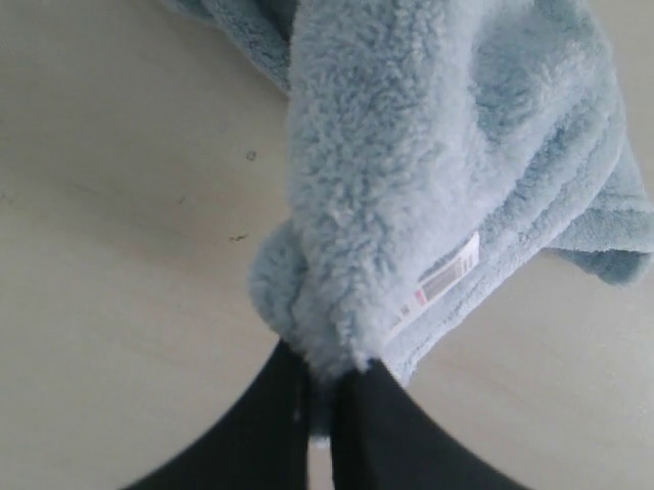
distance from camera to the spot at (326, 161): 4.2 inches
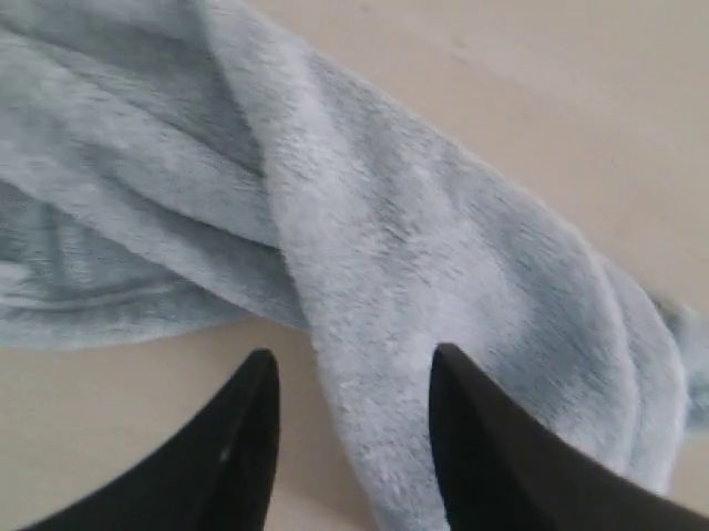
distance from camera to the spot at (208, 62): 9.0 inches
